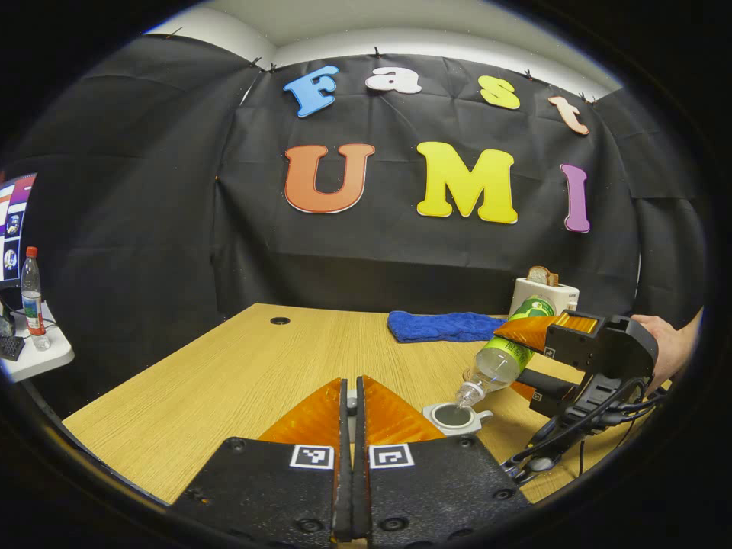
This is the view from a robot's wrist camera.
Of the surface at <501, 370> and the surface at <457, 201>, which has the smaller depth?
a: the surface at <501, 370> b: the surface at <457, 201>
a: the surface at <501, 370>
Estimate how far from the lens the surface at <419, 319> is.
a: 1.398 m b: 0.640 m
b: 0.640 m
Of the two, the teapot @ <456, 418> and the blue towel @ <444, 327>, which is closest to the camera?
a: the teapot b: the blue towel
a: the teapot
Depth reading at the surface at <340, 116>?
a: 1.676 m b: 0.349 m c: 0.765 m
c: 0.765 m
